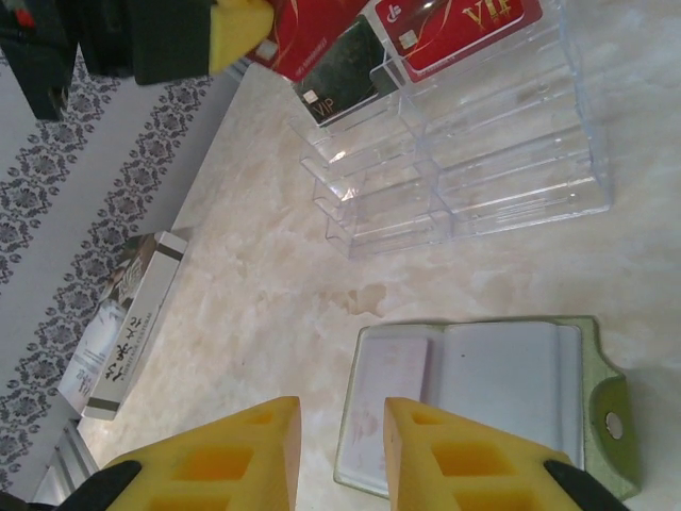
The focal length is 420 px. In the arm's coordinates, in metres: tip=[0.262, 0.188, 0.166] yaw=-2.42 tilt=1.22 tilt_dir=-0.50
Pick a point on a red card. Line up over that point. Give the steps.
Red card: pixel (309, 37)
Where the gripper would land: (578, 486)
Gap right in the image ≈ -0.011 m
Gap up in the image ≈ 0.176 m
Image right, in the arm's axes = (cos(yaw), sin(yaw)) = (cos(-2.42), sin(-2.42)) = (-0.751, -0.661)
Image up, in the arm's axes = (-sin(yaw), cos(yaw)) = (0.661, -0.751)
Move = gap right × image right + gap up × image up = -0.011 × (-0.751, -0.661) + 0.176 × (0.661, -0.751) = (0.125, -0.125) m
New position = tip + move = (0.262, 0.188) + (0.125, -0.125) = (0.387, 0.063) m
Length of the move = √(0.125² + (-0.125)²) = 0.177 m
Lined up already (within 0.02 m)? 0.177 ≥ 0.02, so no
